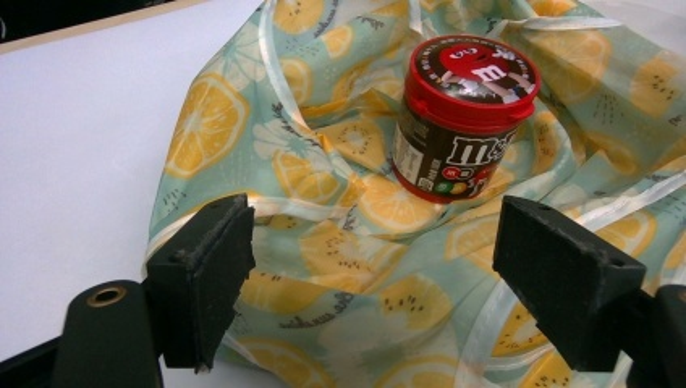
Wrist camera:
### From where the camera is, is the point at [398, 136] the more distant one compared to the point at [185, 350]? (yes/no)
yes

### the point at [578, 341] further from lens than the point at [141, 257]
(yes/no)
no

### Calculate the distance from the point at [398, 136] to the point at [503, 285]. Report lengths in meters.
0.111 m

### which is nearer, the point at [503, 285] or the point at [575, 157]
the point at [503, 285]

